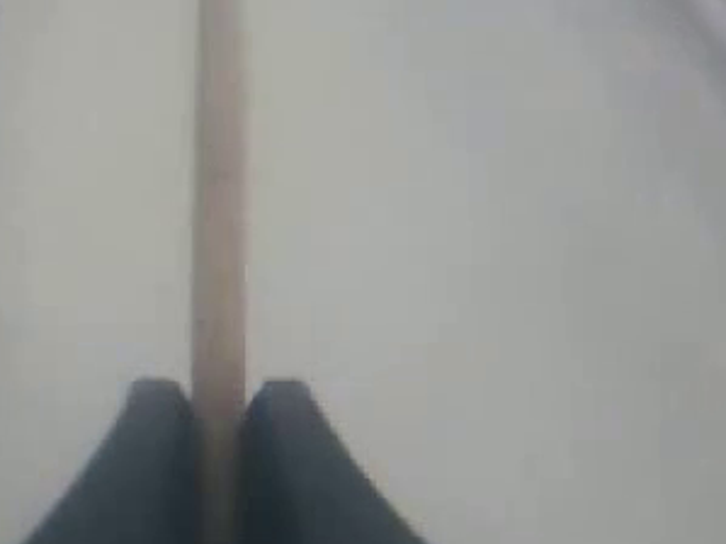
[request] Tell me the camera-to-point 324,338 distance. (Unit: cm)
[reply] 33.7
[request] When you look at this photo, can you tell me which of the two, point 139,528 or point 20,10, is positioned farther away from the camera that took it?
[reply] point 20,10
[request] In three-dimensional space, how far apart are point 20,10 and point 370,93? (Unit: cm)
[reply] 10.9
